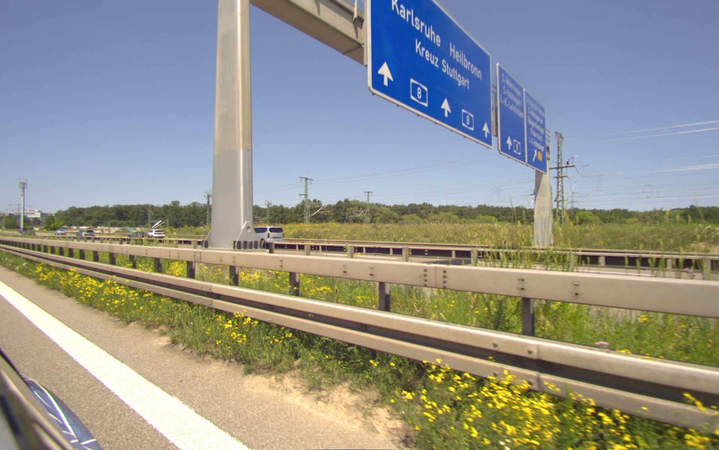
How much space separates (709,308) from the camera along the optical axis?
196 centimetres

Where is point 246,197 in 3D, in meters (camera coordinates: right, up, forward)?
(-2.19, 0.53, 7.65)

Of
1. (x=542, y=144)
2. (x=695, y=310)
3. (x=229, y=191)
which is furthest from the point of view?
(x=542, y=144)

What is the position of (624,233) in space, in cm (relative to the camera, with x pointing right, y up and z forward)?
(1961, -70, 2704)

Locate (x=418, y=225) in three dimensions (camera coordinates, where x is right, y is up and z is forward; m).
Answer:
(6.95, -0.23, 40.05)

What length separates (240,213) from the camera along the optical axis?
752cm

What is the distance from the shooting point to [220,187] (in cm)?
794

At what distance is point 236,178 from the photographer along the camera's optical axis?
7.59 meters

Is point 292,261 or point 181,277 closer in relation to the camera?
point 292,261

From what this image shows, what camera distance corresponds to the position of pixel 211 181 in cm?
822

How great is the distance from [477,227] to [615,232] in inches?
411

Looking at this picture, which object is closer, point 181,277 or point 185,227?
point 181,277

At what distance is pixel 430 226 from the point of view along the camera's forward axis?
37.2m

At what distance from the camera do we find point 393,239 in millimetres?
37437

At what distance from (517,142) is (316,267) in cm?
1621

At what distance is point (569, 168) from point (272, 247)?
33275mm

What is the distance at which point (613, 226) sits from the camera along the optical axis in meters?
28.6

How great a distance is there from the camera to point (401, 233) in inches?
1510

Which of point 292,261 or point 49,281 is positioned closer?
point 292,261

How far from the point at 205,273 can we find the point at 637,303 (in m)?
10.3

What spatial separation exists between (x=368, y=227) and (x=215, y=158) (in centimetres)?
3547

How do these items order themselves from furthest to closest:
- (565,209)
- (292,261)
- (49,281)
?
(49,281)
(292,261)
(565,209)

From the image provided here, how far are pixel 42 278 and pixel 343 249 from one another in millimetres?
8649
